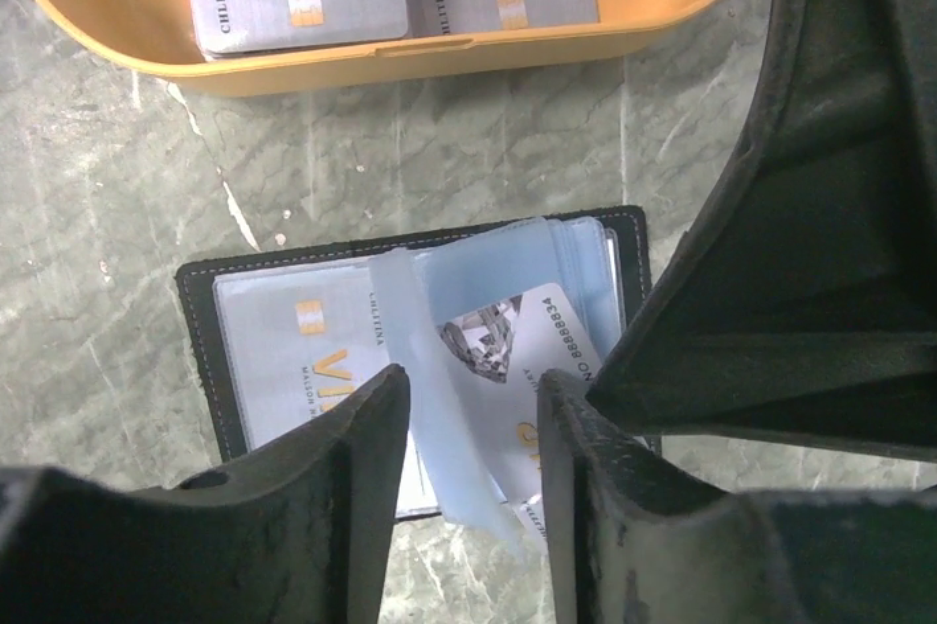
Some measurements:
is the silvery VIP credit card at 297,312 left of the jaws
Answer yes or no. yes
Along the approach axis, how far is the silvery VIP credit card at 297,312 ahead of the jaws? about 38 mm
